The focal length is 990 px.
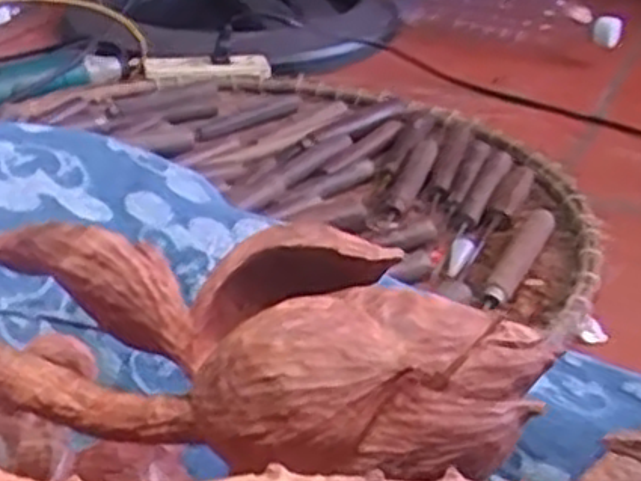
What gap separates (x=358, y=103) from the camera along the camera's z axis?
36.04 inches

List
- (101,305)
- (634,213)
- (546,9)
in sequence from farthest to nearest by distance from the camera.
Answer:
(546,9) > (634,213) > (101,305)

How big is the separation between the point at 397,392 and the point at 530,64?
97.1cm

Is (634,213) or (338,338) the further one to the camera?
(634,213)

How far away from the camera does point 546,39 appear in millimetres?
1059

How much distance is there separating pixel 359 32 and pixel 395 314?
87.0 centimetres

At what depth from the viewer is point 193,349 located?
0.607 feet

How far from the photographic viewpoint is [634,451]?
0.512ft

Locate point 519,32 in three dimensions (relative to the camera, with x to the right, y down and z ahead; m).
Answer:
(0.214, -0.224, 1.073)

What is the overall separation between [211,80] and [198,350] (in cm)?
78.1

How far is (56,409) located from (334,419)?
0.209 ft

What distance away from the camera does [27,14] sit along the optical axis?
3.938 feet

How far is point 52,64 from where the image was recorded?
95.0cm

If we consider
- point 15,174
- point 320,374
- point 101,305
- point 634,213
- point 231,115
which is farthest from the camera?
point 231,115

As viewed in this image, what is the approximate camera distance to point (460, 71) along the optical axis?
39.90 inches

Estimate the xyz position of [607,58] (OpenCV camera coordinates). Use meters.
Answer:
(0.296, -0.189, 1.037)

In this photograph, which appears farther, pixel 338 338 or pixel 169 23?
pixel 169 23

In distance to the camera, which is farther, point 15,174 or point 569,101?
point 569,101

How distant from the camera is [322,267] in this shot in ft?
0.618

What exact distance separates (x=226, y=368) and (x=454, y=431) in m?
0.040

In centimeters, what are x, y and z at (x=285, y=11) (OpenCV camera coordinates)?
(-3.7, -24.1, 103.3)

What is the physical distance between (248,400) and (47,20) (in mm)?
1144

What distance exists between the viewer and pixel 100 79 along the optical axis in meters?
0.948
